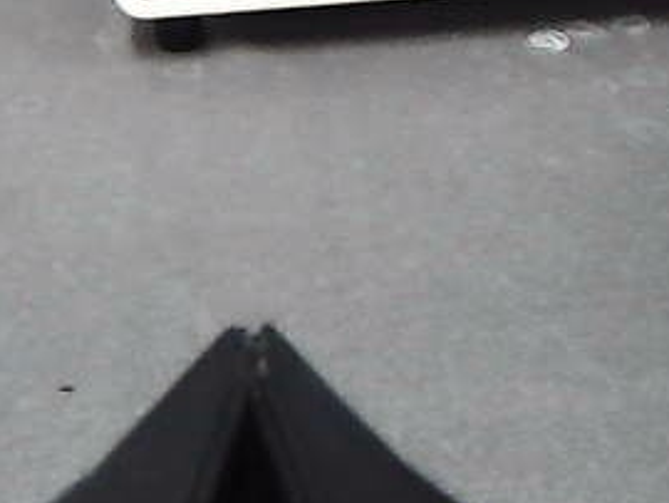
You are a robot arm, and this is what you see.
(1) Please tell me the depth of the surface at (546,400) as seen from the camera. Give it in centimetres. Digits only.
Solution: 28.6
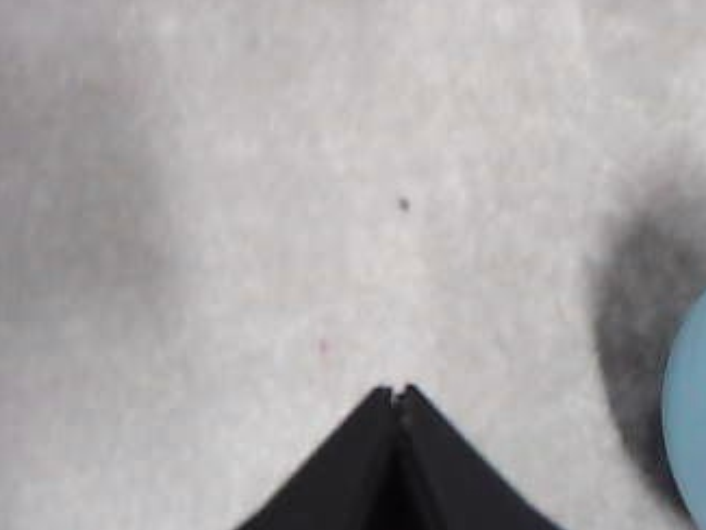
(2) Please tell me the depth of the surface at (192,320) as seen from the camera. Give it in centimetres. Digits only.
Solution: 24.8
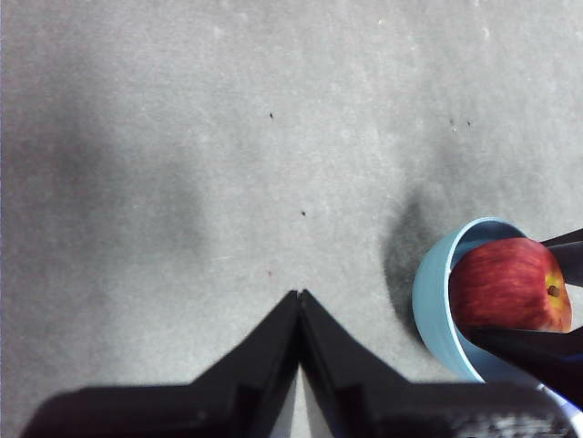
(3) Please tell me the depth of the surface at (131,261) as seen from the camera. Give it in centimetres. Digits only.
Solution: 22.3
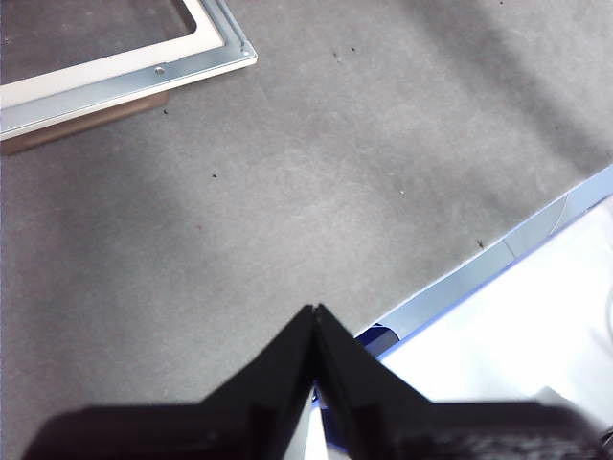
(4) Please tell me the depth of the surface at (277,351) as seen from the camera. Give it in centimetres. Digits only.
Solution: 9.9
